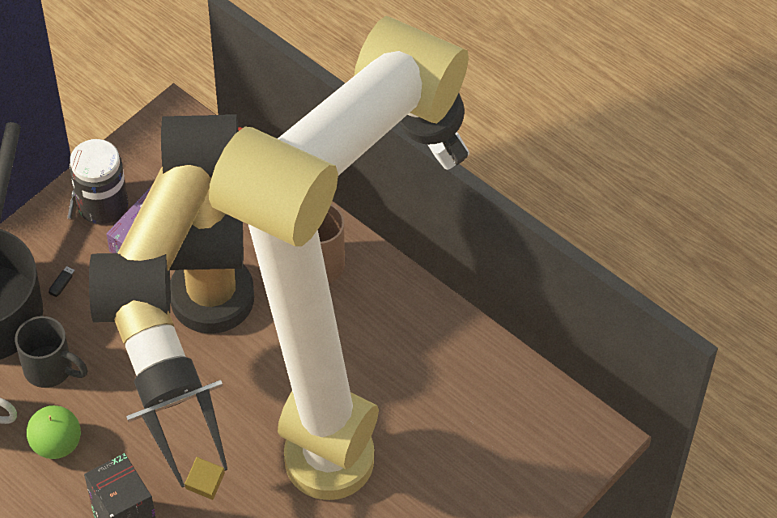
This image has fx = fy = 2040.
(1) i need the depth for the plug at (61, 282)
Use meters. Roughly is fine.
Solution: Around 2.9 metres.
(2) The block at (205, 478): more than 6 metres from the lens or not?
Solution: No.
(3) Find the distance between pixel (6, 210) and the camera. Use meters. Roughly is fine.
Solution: Around 3.6 metres.
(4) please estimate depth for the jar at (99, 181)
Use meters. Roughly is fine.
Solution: Around 2.9 metres.
